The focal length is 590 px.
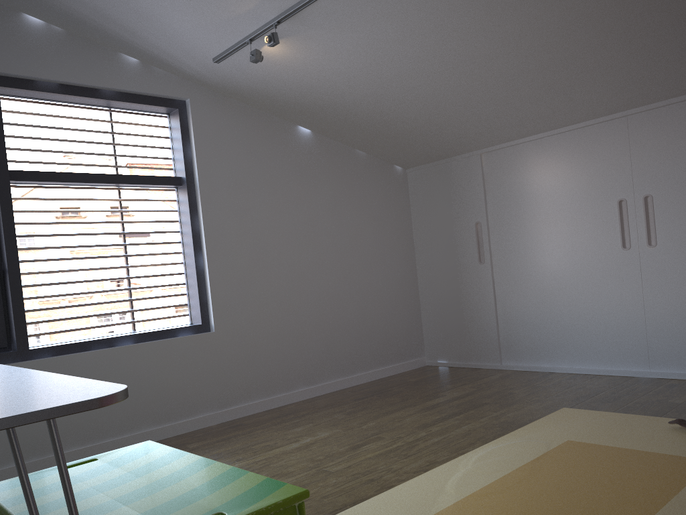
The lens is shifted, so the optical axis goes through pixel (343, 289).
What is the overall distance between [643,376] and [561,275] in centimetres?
89

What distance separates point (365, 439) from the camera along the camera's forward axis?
3.16 meters

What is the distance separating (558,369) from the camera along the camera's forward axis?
173 inches

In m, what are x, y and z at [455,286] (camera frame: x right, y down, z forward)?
(0.95, -0.03, 5.02)

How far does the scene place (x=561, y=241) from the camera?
4.32 m

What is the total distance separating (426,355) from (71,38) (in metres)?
3.63

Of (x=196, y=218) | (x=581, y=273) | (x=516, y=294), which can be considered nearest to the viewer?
(x=196, y=218)

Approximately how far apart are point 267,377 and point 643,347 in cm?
256

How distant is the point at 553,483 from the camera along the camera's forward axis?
227 centimetres

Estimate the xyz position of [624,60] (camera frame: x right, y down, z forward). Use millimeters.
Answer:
(1556, -1270, 3285)

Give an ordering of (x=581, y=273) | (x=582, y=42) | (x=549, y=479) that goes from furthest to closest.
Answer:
(x=581, y=273) → (x=582, y=42) → (x=549, y=479)

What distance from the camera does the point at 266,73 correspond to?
12.2 ft

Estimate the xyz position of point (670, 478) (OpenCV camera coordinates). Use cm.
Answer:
(122, 70, 220)

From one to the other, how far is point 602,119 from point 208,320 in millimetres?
2963

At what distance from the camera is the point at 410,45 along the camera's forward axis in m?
3.28

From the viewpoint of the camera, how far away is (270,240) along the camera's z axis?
13.9 ft

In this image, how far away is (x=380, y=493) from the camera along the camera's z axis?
7.75ft

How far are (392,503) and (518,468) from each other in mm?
599

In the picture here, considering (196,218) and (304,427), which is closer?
(304,427)

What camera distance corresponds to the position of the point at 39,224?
11.1 feet

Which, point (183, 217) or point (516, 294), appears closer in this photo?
point (183, 217)

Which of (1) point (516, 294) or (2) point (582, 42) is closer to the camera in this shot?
(2) point (582, 42)

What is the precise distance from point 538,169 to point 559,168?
0.16 meters
